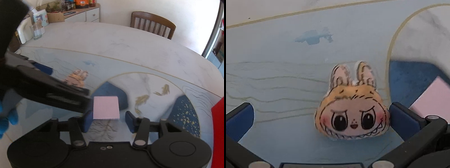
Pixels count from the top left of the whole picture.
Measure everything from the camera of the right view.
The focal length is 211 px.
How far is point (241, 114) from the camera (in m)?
0.115
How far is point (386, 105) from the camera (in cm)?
16.6
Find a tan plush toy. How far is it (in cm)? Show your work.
Position in the image: (353, 114)
Edges: (319, 105), (380, 97)
Size in the image = √((380 − 319)² + (105 − 97)²) = 62 px
Physical size ≈ 4.0 cm
Distance = focal length × physical size / size in the image = 211 × 4.0 / 62 = 13.6 cm
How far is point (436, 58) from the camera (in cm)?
19.2
